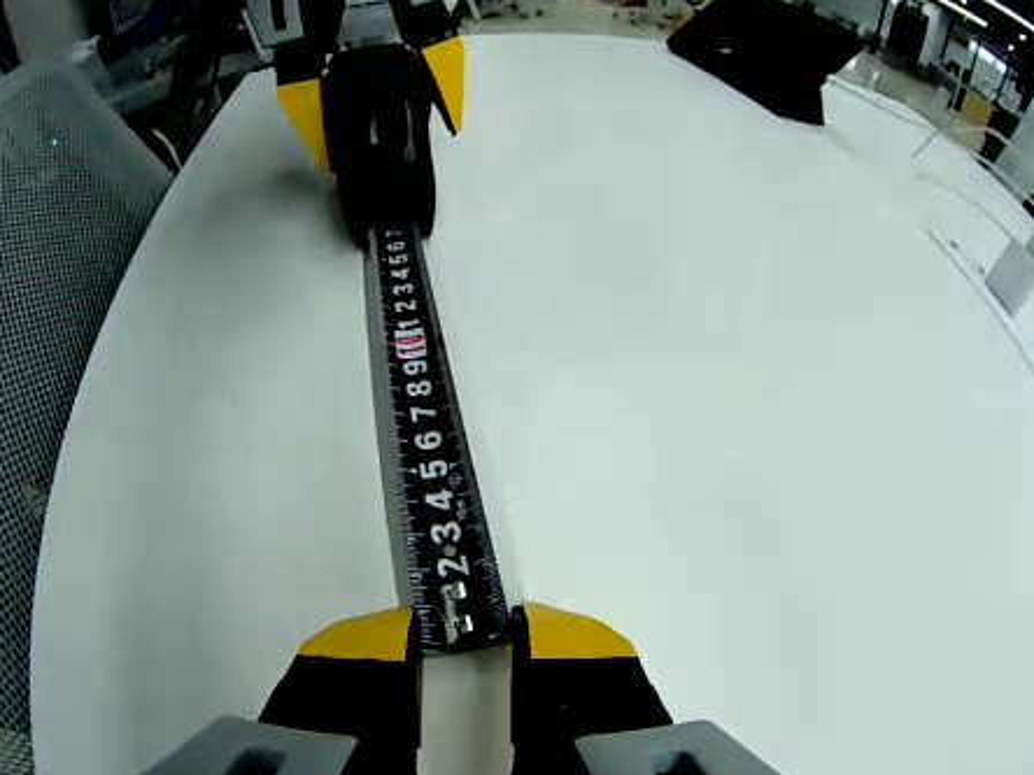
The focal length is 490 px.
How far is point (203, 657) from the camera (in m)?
0.117
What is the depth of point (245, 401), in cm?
18.0
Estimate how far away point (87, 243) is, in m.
0.247
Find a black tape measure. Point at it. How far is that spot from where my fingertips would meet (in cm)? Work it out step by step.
Where the fingertips would meet: at (483, 590), depth ≈ 12.5 cm
Black tape measure: at (459, 606), depth ≈ 11.6 cm
Ahead = object depth - fingertip depth = 11.6 - 12.5 = -0.9 cm
Right of the fingertips ≈ -0.6 cm
Down from the fingertips ≈ 0.0 cm
Straight-line distance = √(ahead² + right² + down²) = √((-0.9)² + (-0.6)² + 0.0²) = 1.1 cm
